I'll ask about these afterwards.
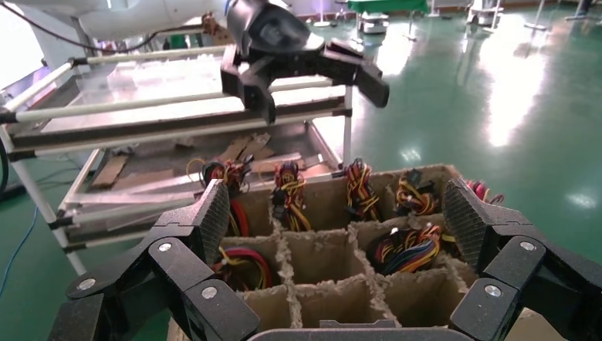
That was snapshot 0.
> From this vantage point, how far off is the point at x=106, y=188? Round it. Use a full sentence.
The point at x=106, y=188 sits 1.4 m from the camera.
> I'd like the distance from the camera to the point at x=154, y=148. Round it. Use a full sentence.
The z-distance from the camera to the point at x=154, y=148 is 1.7 m.
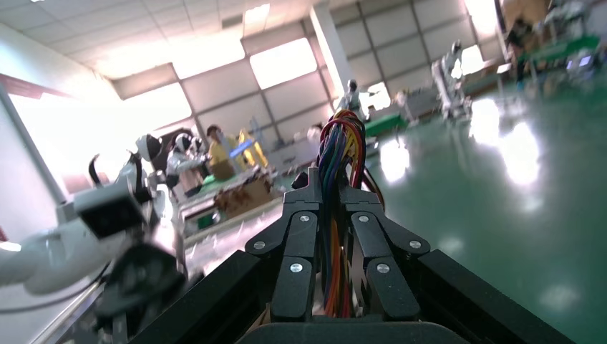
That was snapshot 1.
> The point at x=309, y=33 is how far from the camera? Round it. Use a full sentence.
Looking through the camera, the point at x=309, y=33 is about 5.1 m away.
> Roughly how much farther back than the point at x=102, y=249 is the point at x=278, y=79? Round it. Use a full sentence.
In this image, the point at x=278, y=79 is behind the point at x=102, y=249 by roughly 4.5 m.
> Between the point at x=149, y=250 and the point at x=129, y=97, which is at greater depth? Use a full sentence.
Checking the point at x=149, y=250 against the point at x=129, y=97, the farther from the camera turns out to be the point at x=129, y=97.
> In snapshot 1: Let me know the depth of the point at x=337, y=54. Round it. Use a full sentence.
The camera is separated from the point at x=337, y=54 by 4.9 m.
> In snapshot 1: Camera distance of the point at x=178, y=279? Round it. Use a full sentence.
Seen from the camera, the point at x=178, y=279 lies at a depth of 0.3 m.
